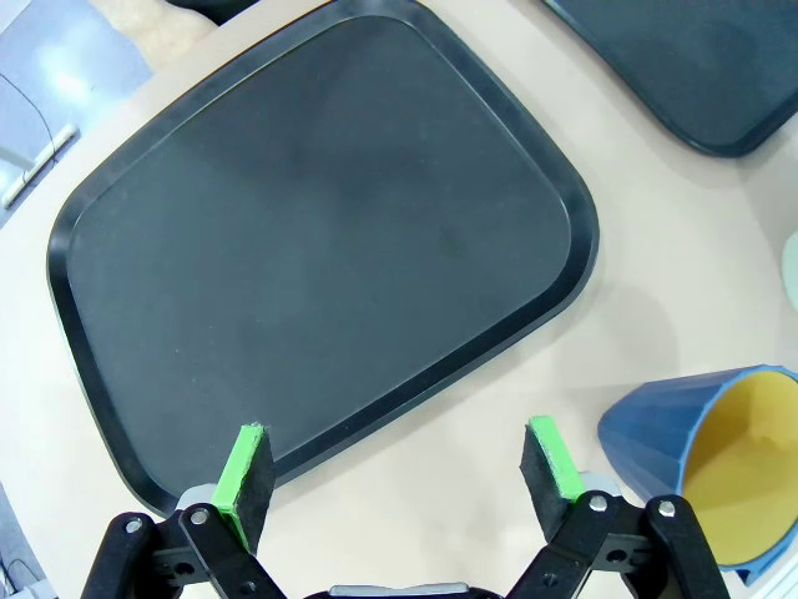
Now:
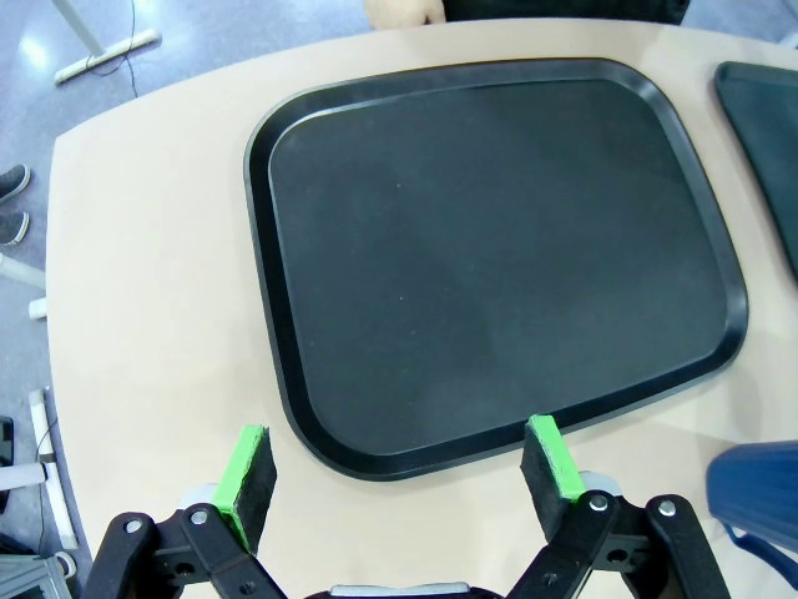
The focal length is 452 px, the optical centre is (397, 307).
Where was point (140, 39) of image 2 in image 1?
[60, 138]
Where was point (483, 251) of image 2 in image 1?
[231, 275]
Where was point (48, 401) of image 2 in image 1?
hidden
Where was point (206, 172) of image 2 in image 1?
[36, 292]
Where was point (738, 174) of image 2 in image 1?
[551, 41]
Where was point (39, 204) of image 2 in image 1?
hidden
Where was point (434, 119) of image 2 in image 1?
[171, 162]
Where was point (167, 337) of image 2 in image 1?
[50, 436]
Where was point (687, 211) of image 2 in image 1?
[472, 120]
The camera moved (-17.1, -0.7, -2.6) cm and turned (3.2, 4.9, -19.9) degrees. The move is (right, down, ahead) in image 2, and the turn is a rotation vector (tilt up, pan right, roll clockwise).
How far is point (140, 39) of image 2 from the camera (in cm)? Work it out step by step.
Same point in image 1: (60, 138)
Lens distortion: too large to triangulate
Depth ≈ 129.9 cm
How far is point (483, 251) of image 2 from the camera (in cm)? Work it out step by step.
Same point in image 1: (231, 275)
Lens distortion: small
Without the rotation = (231, 275) rotated by (-3.2, -4.9, 19.9) degrees = (205, 236)
Parallax in x = 205 - 483 = -278 px
Pixels from centre = 205 - 397 = -192 px
Depth = (focal length × move right - pixels from centre × move ahead) / parallax = (452 × (-17.1) - (-192) × (-2.6)) / (-278) = (-7729.2 - 499.2) / (-278) = -8228.4 / (-278) = 29.6 cm
